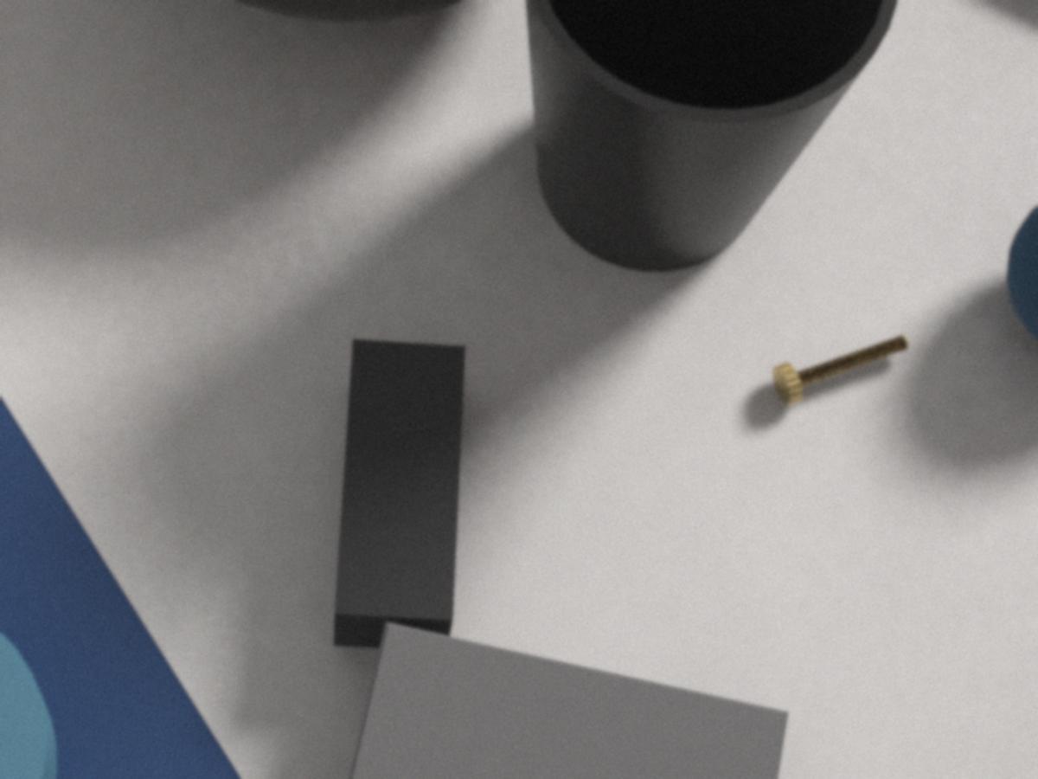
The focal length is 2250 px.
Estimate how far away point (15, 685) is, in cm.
47.1
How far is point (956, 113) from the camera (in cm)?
56.4
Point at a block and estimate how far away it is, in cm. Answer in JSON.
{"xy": [400, 491], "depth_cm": 48.7}
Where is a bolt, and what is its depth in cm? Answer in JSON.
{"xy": [795, 379], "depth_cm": 52.2}
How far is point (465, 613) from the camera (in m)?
0.504
